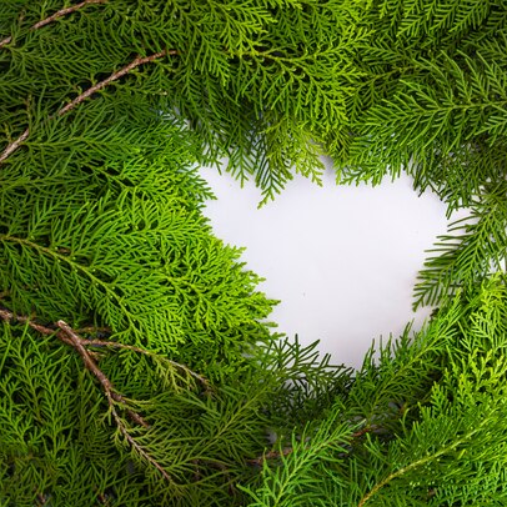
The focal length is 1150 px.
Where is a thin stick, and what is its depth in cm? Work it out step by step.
Position in the image: (108, 392)
Edges: (60, 320), (166, 480)
Size in the image = sqrt((166 - 60)^2 + (480 - 320)^2) = 192 px
True size: about 10.2 cm
Distance from the camera = focal length * true size / size in the image = 1150 * 10.2 / 192 = 61.1 cm
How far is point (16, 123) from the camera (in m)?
0.613
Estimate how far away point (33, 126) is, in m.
0.604
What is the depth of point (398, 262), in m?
0.668
